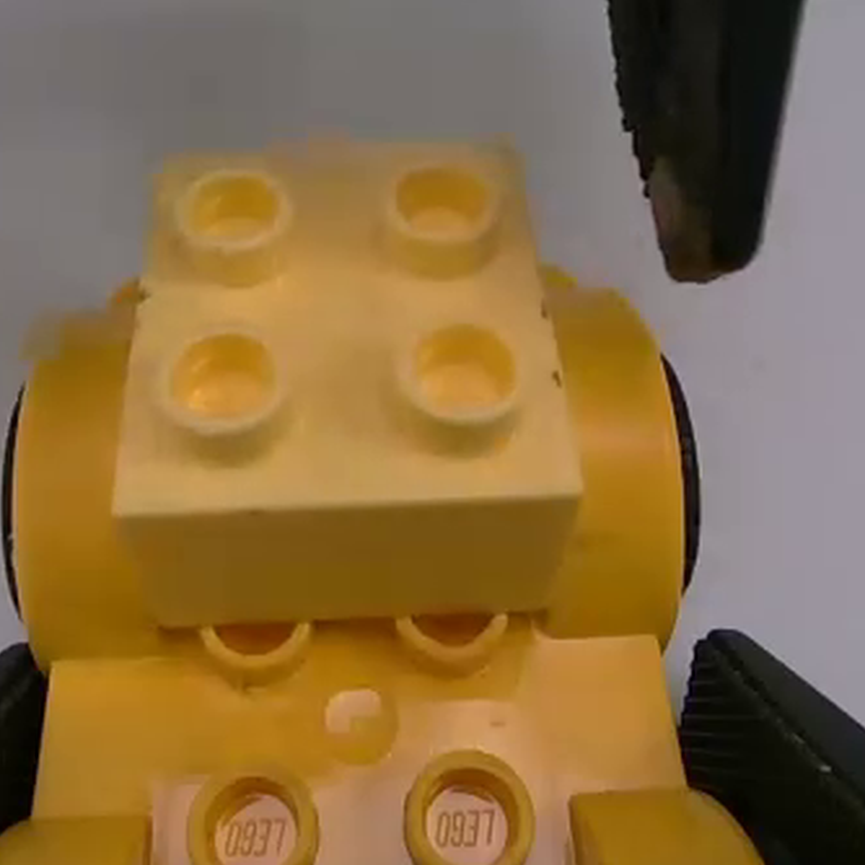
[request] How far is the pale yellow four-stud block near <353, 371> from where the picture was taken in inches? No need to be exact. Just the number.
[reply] 3
